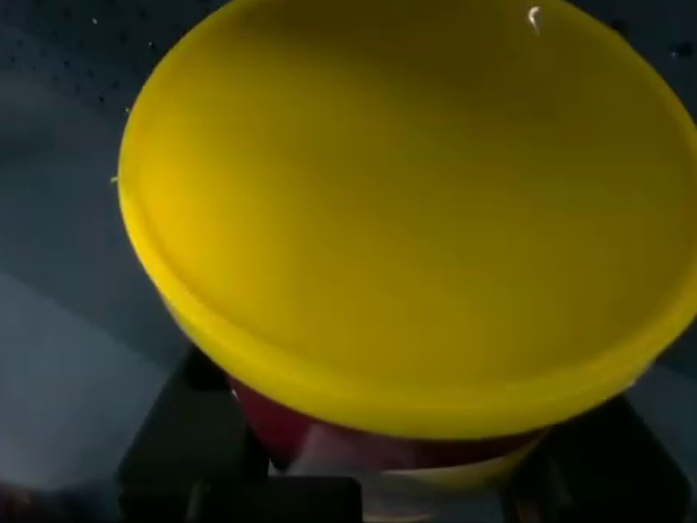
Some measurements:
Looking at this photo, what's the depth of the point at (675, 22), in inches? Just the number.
8.0
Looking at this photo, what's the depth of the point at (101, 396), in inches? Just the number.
11.4
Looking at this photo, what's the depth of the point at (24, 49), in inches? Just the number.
16.6
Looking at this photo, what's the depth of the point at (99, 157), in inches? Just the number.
15.6
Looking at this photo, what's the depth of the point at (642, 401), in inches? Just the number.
12.7
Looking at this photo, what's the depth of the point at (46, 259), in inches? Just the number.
13.4
